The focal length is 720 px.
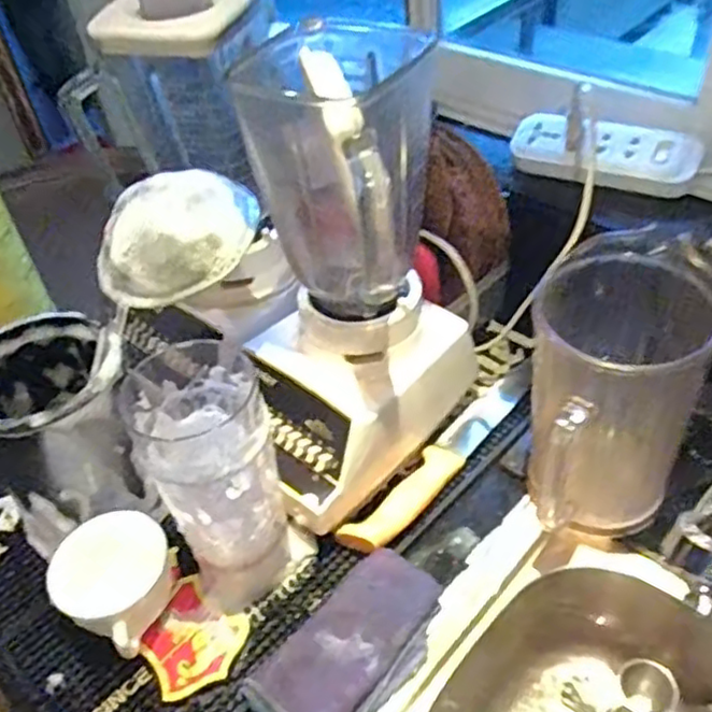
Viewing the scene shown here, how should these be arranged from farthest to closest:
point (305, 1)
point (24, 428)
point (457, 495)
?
point (305, 1)
point (457, 495)
point (24, 428)

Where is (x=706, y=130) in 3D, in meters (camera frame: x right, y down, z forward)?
(0.328, -0.211, 0.670)

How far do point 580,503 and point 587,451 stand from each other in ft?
0.17

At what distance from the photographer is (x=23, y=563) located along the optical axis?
2.099ft

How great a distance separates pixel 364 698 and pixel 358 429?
194 millimetres

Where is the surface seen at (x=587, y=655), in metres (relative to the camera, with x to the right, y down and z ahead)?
(0.213, 0.276, 0.659)

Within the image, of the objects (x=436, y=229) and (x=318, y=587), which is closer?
(x=318, y=587)

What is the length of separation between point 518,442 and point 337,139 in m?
0.36

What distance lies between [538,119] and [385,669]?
540 mm

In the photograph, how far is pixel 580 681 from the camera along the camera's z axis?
647 mm

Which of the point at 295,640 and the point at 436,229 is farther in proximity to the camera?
the point at 436,229

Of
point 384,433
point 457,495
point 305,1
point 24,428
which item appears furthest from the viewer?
point 305,1

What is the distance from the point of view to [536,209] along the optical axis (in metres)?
0.75

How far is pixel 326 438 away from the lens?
0.59 m

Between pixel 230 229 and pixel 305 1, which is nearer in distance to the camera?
pixel 230 229

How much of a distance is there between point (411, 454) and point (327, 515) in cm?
11.6

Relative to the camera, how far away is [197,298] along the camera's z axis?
0.67m

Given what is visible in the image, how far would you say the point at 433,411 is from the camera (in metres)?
0.65

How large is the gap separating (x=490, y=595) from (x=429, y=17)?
2.065 ft

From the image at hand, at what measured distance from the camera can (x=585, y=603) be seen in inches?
24.48

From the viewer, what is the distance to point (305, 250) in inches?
21.28

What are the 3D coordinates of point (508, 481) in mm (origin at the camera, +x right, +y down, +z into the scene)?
(142, 117, 667)

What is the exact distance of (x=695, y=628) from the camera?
2.082 ft
